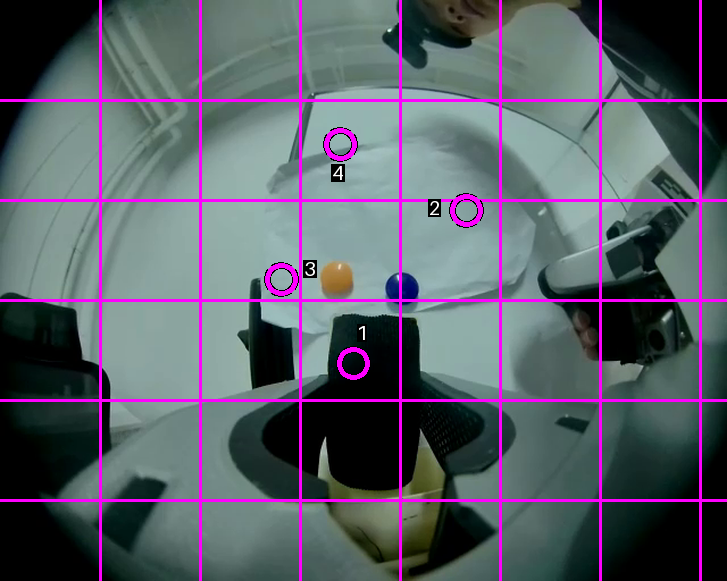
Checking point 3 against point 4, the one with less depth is point 3.
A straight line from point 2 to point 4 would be 207 millimetres long.
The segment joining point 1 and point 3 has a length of 108 millimetres.
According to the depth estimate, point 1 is 86 millimetres from the camera.
